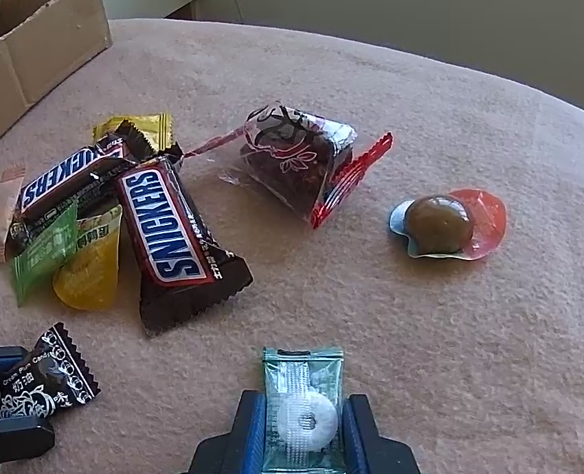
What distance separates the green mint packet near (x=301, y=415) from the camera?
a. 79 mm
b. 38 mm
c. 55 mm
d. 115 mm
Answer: d
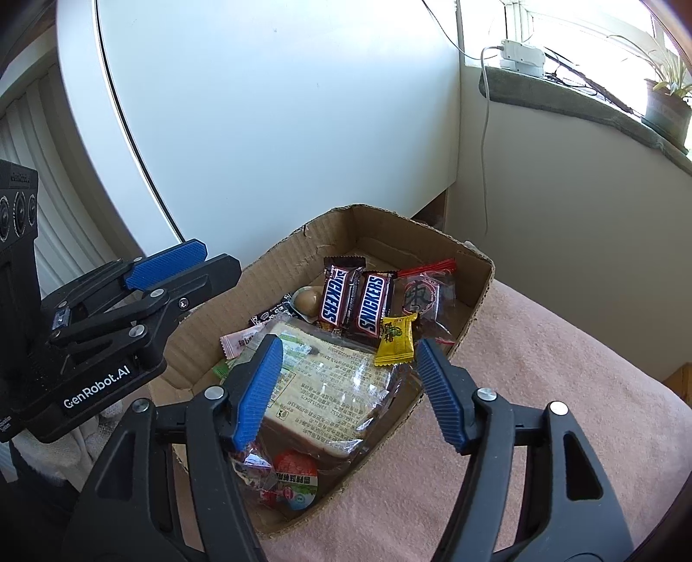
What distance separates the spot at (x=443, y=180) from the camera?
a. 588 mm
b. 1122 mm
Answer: a
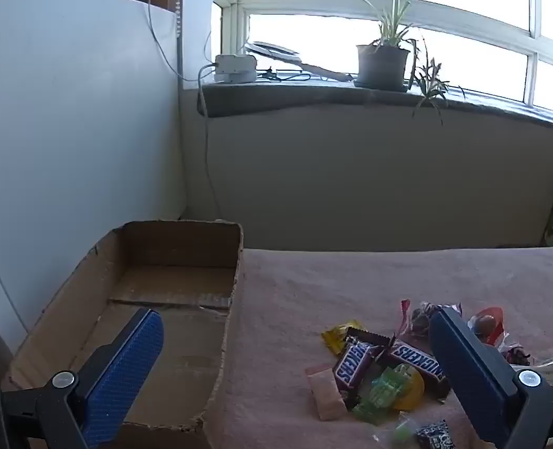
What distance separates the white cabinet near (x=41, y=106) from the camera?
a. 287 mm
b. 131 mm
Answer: a
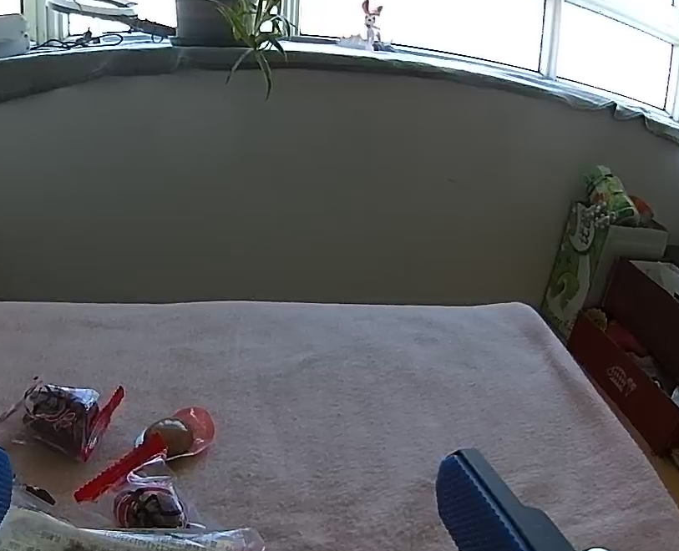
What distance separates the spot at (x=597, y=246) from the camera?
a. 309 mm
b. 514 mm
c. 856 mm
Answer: c
